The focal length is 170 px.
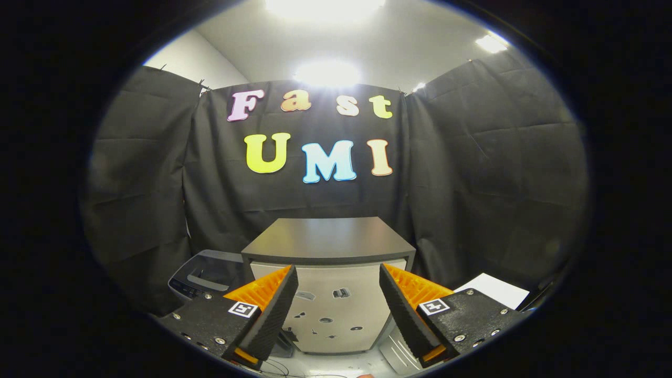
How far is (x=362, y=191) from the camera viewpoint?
1126 millimetres

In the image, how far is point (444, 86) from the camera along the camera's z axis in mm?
727

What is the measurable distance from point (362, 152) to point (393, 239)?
862 mm

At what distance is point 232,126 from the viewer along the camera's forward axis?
95.1 cm

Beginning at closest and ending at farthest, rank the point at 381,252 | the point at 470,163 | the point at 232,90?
the point at 381,252 < the point at 470,163 < the point at 232,90

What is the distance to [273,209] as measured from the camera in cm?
104.7

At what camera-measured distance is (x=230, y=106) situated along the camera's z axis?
0.925 meters

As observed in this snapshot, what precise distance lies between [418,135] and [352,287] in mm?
1143

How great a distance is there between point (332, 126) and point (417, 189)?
75.4cm

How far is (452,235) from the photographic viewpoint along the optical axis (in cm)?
83.4

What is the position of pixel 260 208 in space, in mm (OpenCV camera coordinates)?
(-523, 94, 1023)

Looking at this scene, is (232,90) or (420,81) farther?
(420,81)

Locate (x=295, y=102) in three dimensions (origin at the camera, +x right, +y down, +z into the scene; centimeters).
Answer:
(-33.5, -79.6, 106.4)

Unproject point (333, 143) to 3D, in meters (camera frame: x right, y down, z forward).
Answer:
(-0.055, -0.408, 1.106)

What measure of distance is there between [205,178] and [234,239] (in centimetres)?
51.1

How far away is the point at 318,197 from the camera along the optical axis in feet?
3.633

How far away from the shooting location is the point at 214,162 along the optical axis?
91.1 centimetres

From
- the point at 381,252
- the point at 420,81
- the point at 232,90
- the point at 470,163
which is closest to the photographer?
the point at 381,252

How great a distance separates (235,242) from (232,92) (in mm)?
1310

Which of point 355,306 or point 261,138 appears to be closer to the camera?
point 355,306

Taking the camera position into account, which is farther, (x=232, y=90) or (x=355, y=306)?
(x=232, y=90)

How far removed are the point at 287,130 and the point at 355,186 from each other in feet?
2.125

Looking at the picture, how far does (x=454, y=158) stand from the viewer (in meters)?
0.811
